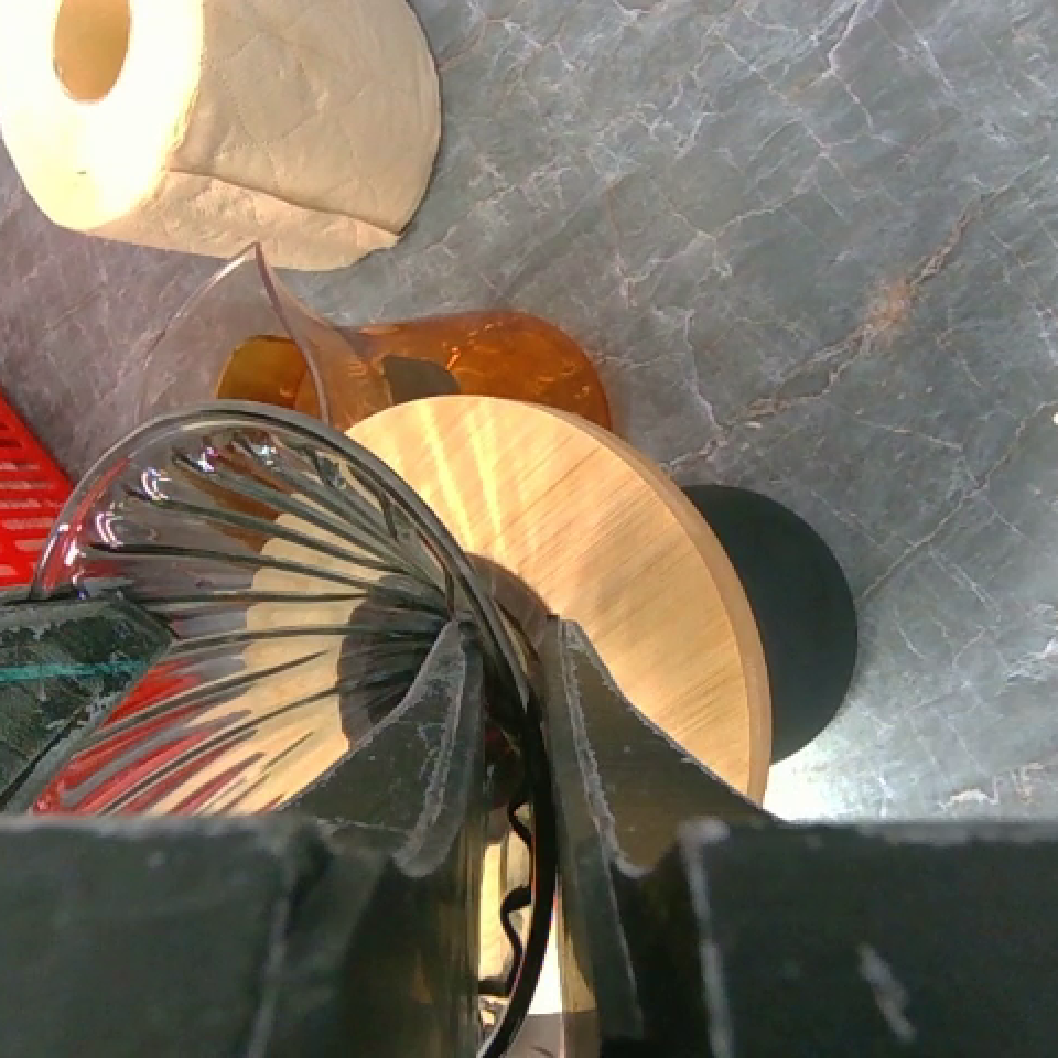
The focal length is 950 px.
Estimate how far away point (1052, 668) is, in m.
0.257
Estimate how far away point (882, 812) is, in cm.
28.4
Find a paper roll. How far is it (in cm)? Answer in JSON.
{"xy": [221, 122], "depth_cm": 27.3}
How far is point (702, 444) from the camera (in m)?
0.305
